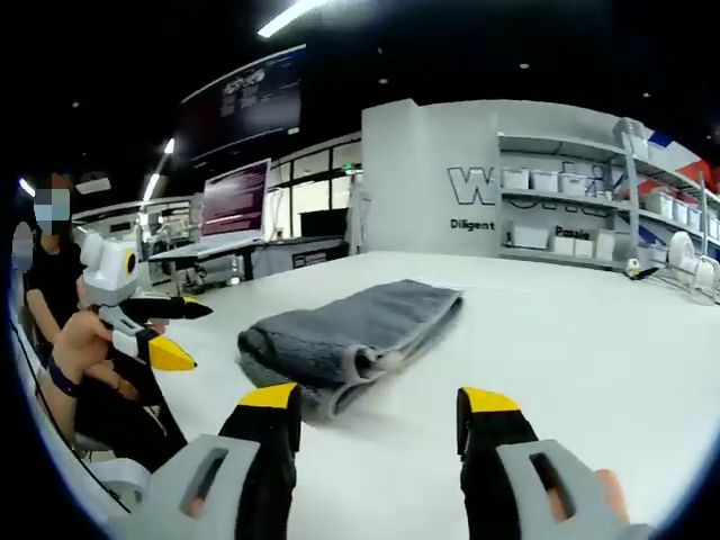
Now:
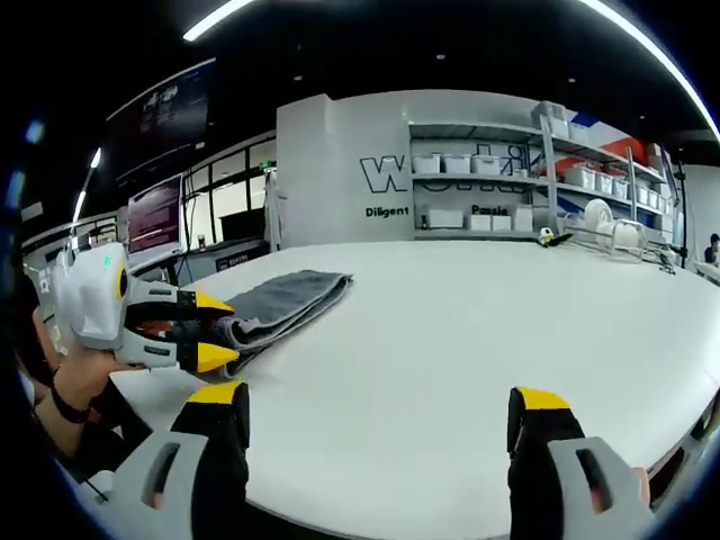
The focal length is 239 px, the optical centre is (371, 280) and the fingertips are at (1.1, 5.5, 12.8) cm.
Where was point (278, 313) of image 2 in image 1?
[397, 333]
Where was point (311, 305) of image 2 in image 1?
[432, 326]
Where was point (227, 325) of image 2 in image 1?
[348, 353]
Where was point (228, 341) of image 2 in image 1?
[343, 372]
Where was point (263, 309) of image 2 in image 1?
[379, 326]
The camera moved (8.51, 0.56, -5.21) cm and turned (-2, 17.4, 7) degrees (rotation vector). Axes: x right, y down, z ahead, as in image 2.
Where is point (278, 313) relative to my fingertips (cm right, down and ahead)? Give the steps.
Same point in image 1: (397, 333)
Lens distortion: too large to triangulate
Estimated depth ≈ 32.0 cm
Right of the camera ≈ -13.3 cm
Down from the camera ≈ 4.7 cm
Offset = (right, down, depth) - fingertips = (-13.3, 4.7, 32.0) - (1.1, 5.5, 12.8) = (-14.4, -0.8, 19.2) cm
If I closed now, would that point be between the fingertips? no
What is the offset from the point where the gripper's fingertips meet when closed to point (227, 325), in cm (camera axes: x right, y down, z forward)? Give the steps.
Same point in image 1: (348, 353)
Lens distortion: too large to triangulate
Estimated depth ≈ 20.6 cm
Right of the camera ≈ -14.5 cm
Down from the camera ≈ 4.6 cm
Offset = (right, down, depth) - fingertips = (-14.5, 4.6, 20.6) - (1.1, 5.5, 12.8) = (-15.6, -0.9, 7.8) cm
If I closed now, would that point be between the fingertips? no
